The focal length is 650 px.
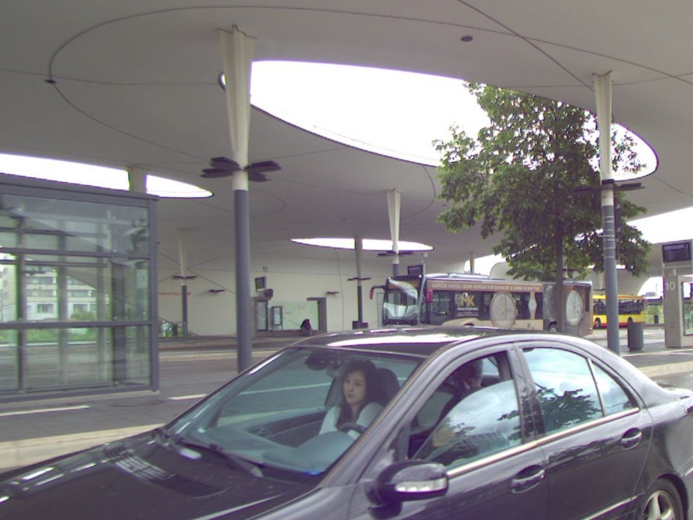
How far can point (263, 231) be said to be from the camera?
41.7 m

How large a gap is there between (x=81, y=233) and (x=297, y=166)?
46.8 ft

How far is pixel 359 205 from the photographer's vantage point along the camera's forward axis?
33.5 metres

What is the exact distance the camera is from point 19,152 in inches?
922

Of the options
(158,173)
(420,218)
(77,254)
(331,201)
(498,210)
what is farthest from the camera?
(420,218)

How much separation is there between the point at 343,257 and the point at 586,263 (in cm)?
3591

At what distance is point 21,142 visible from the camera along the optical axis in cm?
2212

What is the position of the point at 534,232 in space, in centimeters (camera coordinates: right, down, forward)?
(580, -82, 1960)

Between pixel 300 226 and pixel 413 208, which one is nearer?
pixel 413 208

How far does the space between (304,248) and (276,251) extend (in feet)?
7.59

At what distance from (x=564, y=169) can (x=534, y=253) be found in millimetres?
3166

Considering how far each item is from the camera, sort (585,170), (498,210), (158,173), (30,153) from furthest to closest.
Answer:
(158,173) > (30,153) > (585,170) > (498,210)

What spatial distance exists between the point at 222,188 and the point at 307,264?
26.9m

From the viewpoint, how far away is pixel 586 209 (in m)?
19.4

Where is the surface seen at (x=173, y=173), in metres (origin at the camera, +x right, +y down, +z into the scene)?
(-6.68, -3.24, 26.41)

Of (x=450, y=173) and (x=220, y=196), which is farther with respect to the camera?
(x=220, y=196)

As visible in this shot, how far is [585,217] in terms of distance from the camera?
20084 mm

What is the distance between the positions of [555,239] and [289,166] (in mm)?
10537

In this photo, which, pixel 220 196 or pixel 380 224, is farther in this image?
pixel 380 224

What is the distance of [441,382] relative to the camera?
14.6 feet

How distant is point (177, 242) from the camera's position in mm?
39407

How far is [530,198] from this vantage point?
19.7 m

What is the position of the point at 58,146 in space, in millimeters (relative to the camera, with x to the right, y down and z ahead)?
(-9430, -3541, 22640)
